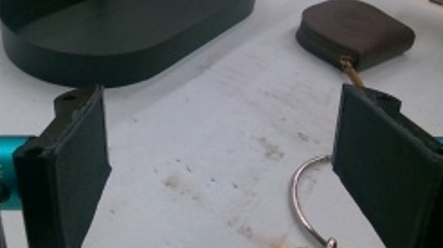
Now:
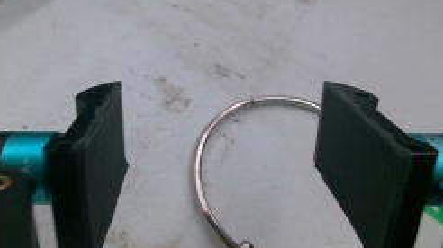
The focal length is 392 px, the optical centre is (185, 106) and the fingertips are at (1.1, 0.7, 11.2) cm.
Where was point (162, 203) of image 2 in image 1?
[273, 214]
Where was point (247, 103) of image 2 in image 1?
[322, 158]
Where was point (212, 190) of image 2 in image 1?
[304, 209]
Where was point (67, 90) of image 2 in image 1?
[202, 140]
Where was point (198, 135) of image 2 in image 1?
[291, 175]
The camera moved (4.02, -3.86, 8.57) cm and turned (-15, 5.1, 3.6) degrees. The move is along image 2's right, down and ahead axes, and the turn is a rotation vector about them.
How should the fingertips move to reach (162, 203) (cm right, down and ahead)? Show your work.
Same point in image 1: (273, 214)
Lens distortion: small
With the camera's turn undone = (273, 214) rotated by (15, -5.1, -3.6) degrees = (238, 104)
Shift in y = 104 - 203 = -99 px
Pixels from centre = 104 - 106 = -2 px
Depth = (focal length * move down - pixels from centre * move ahead) / shift = (392 * (-3.86) - (-2) * 8.57) / (-99) = (-1513.12 - (-17.14)) / (-99) = -1495.98 / (-99) = 15.1 cm
Right of the camera = (x - centre x) * depth / focal length = (162 - 185) * 15.1 / 392 = -0.9 cm
Down from the camera = (y - centre y) * depth / focal length = (203 - 106) * 15.1 / 392 = 3.7 cm
Offset = (right, down, depth) - fingertips = (-0.9, 3.7, 15.1) - (1.1, 0.7, 11.2) = (-2.0, 3.0, 3.9) cm
Between the fingers? no
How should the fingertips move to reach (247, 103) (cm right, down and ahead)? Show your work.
Same point in image 1: (322, 158)
Lens distortion: small
With the camera's turn undone = (322, 158) rotated by (15, -5.1, -3.6) degrees = (284, 47)
Shift in y = 47 - 103 = -56 px
Pixels from centre = 47 - 106 = -59 px
Depth = (focal length * move down - pixels from centre * move ahead) / shift = (392 * (-3.86) - (-59) * 8.57) / (-56) = (-1513.12 - (-505.63)) / (-56) = -1007.49 / (-56) = 18.0 cm
Right of the camera = (x - centre x) * depth / focal length = (247 - 185) * 18.0 / 392 = 2.8 cm
Down from the camera = (y - centre y) * depth / focal length = (103 - 106) * 18.0 / 392 = -0.1 cm
Offset = (right, down, depth) - fingertips = (2.8, -0.1, 18.0) - (1.1, 0.7, 11.2) = (1.7, -0.8, 6.8) cm
Between the fingers? no
